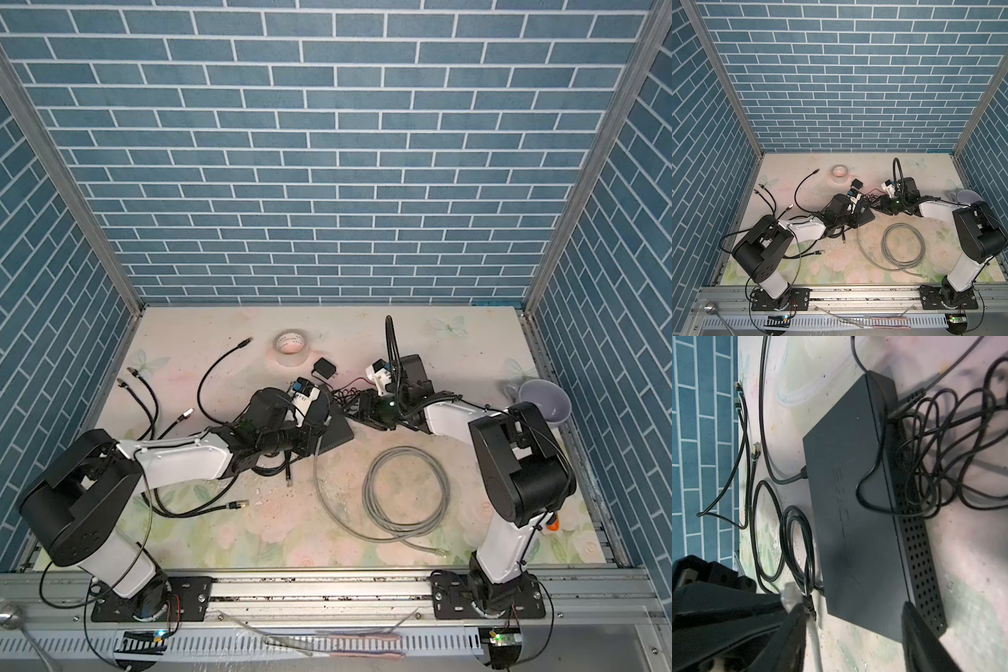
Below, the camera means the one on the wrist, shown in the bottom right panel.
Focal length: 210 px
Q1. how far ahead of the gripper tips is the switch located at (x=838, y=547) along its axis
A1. roughly 7.5cm

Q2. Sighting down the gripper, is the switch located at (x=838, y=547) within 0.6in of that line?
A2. no

